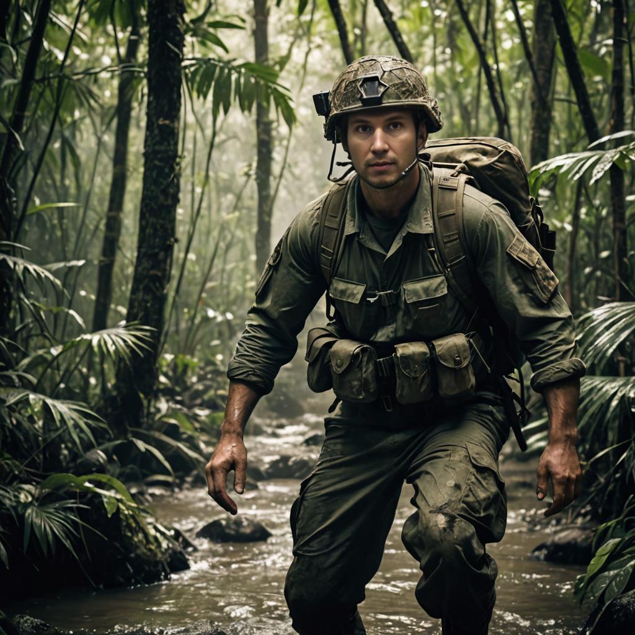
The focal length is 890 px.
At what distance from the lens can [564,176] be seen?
5746mm

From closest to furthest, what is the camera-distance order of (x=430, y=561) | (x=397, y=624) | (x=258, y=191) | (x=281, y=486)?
(x=430, y=561), (x=397, y=624), (x=281, y=486), (x=258, y=191)

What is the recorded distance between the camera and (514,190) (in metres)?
3.10

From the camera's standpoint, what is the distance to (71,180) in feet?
36.9

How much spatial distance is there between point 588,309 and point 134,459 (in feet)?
11.1

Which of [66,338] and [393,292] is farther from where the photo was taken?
[66,338]

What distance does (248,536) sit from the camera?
5391mm

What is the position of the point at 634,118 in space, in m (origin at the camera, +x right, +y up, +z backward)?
(2.00, 1.26, -5.65)

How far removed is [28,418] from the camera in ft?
15.8

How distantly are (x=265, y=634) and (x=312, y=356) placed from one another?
124 cm

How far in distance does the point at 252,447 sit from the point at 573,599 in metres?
4.98

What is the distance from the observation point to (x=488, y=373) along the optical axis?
2957mm

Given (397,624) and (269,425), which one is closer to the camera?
(397,624)

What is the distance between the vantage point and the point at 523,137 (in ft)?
44.6

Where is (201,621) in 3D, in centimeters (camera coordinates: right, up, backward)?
(-49, -128, -377)

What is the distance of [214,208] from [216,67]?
12.8 meters

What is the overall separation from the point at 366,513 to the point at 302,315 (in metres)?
0.74

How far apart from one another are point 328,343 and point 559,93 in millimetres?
8188

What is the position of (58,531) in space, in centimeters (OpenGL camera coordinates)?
(-110, -91, -380)

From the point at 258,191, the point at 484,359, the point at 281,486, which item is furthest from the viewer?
the point at 258,191

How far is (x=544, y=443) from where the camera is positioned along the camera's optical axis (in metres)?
6.02

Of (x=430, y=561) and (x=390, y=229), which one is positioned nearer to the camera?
(x=430, y=561)

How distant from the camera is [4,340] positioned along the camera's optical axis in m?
4.32
